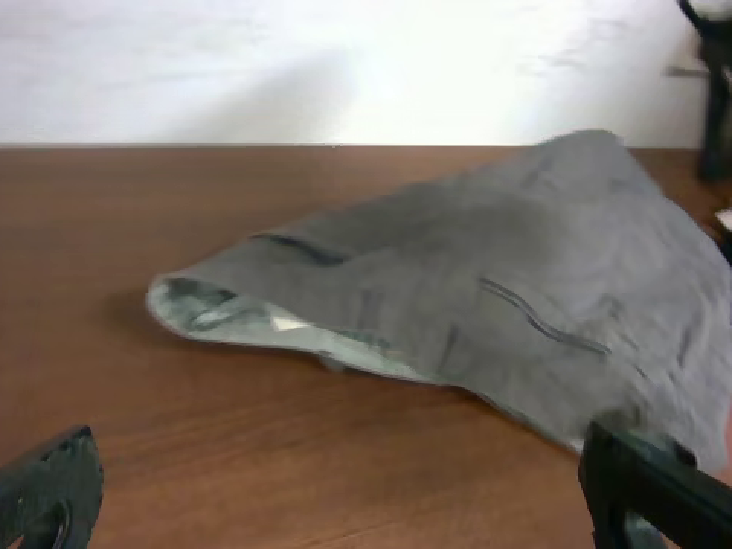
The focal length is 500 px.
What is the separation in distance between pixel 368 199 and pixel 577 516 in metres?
0.372

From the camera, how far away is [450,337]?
40.5 centimetres

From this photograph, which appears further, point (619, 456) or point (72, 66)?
point (72, 66)

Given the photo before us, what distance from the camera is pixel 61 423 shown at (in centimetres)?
29.7

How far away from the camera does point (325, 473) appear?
30.8cm

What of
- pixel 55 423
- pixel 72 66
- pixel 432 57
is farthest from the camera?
pixel 432 57

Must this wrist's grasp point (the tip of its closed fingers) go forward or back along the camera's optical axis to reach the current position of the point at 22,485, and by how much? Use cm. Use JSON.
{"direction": "back", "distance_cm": 2.5}

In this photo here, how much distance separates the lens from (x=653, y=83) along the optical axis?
2.625ft

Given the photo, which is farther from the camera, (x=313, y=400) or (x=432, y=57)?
(x=432, y=57)

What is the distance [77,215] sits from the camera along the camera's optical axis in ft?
1.478

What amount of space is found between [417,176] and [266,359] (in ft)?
1.188

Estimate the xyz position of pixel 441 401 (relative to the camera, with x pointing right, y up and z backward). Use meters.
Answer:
(0.056, -0.095, -0.371)

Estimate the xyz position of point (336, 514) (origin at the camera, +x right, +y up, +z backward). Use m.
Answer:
(-0.018, -0.142, -0.291)

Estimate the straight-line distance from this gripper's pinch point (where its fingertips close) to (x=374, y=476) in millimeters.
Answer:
239

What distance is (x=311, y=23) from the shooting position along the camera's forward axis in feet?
1.824

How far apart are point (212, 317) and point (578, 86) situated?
65.9cm

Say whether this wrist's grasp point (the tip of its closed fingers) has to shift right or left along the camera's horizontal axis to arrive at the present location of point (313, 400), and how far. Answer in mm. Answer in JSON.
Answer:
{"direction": "left", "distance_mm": 32}

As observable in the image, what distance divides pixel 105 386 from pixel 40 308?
9.4 centimetres

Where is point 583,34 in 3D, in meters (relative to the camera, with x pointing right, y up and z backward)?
(0.300, 0.333, -0.695)

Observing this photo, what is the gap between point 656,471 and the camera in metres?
0.075

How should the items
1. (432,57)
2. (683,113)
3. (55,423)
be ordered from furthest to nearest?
1. (683,113)
2. (432,57)
3. (55,423)

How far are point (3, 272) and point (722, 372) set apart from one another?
60.0 centimetres

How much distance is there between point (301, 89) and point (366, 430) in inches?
17.00

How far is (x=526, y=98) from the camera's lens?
28.87 inches

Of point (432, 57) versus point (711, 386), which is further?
point (432, 57)

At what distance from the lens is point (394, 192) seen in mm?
569

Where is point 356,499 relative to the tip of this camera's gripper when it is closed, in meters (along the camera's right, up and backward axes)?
(-0.001, -0.103, -0.206)
